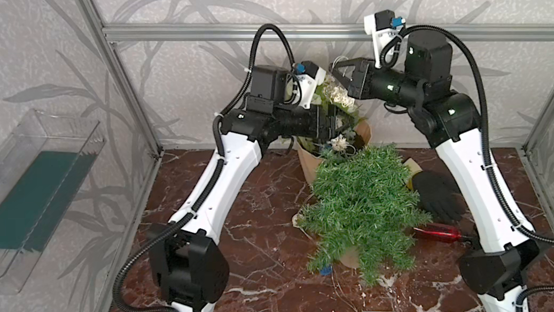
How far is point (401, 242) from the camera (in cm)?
81.9
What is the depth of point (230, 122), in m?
0.64
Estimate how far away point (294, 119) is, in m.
0.74
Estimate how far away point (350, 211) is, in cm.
74.8
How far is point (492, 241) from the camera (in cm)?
57.0
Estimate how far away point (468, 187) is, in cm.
58.9
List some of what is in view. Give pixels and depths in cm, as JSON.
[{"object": "small green christmas tree", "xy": [364, 214], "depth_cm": 75.9}]
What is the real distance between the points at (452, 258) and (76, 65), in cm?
101.3
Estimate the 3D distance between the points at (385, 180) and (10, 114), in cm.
69.8
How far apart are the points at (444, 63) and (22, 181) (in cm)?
76.6
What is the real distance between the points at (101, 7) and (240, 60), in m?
0.34
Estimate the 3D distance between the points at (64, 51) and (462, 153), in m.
0.86
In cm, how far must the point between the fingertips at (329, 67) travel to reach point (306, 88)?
6.6
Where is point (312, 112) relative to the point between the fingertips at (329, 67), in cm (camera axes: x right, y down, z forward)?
-3.3, 8.0, 2.2
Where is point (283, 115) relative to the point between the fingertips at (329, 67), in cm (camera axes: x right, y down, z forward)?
-8.7, 9.0, 0.1
